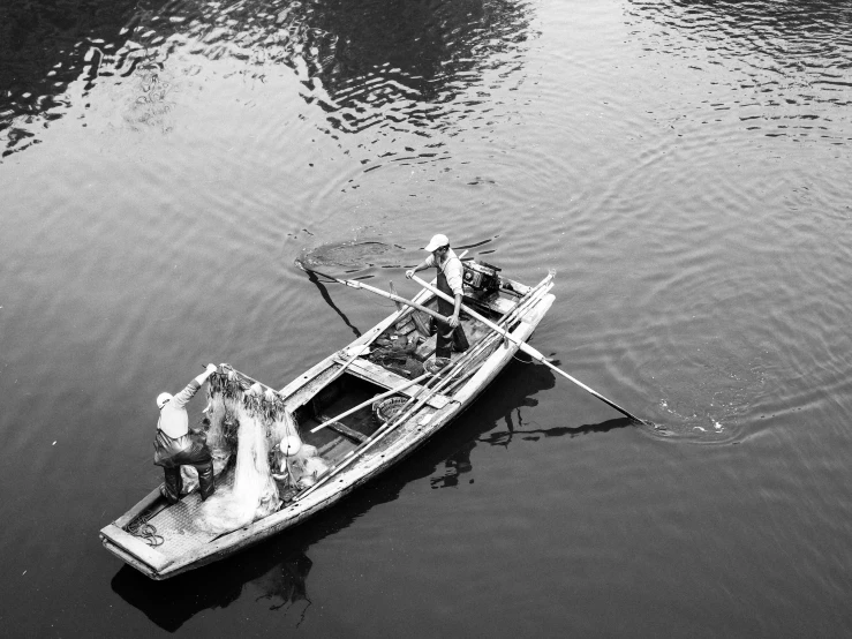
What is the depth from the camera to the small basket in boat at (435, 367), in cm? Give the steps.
Opposite edges: (423, 368), (451, 360)
Actual size across the line of sight ≈ 42.6 cm
Size in the image = √((451 - 423)² + (368 - 360)²) = 29 px
Focal length ≈ 800 px
Distance from the camera = focal length × actual size / size in the image = 800 × 42.6 / 29 = 1175.2 cm
